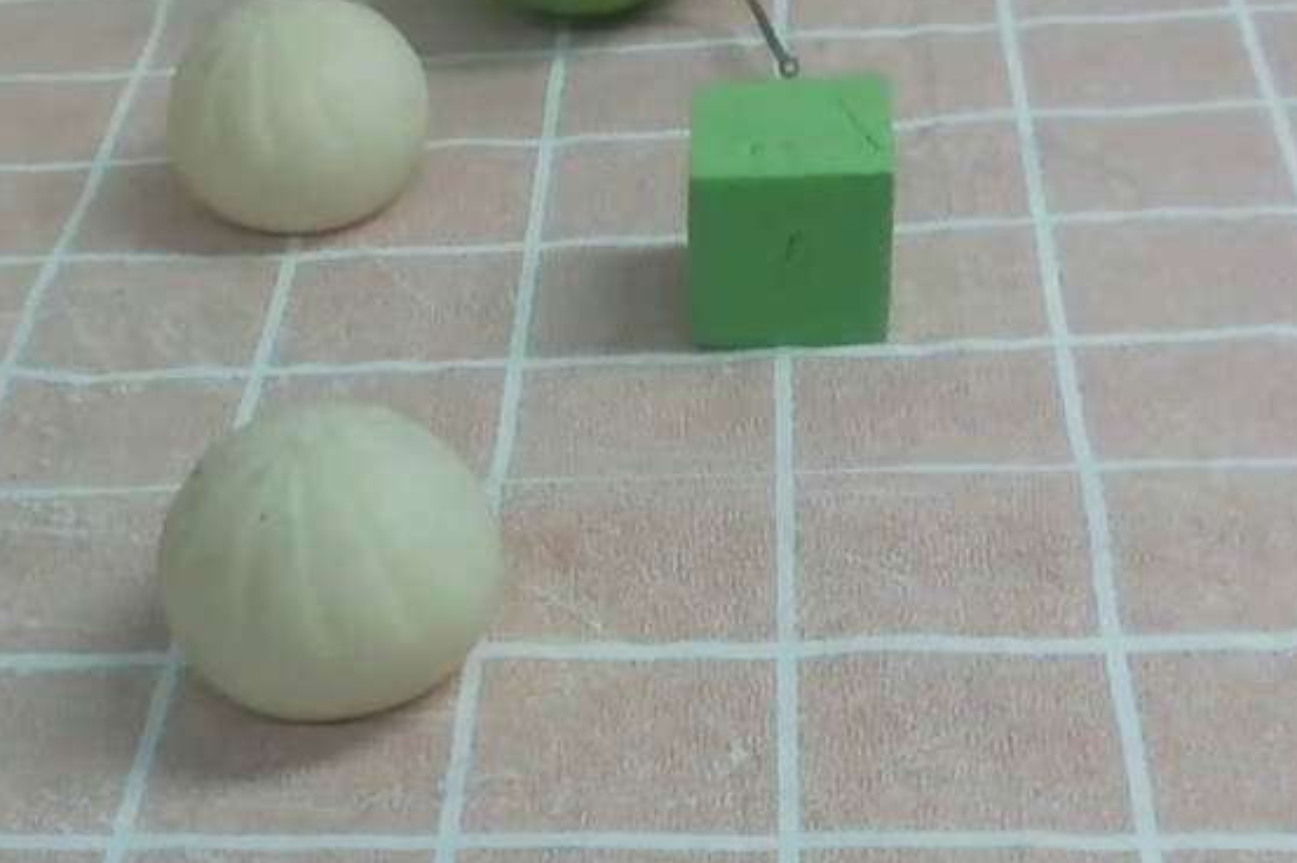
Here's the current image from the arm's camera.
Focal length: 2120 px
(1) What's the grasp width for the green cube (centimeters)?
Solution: I'd estimate 3.6 cm.
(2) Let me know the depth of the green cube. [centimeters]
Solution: Around 38.3 cm.
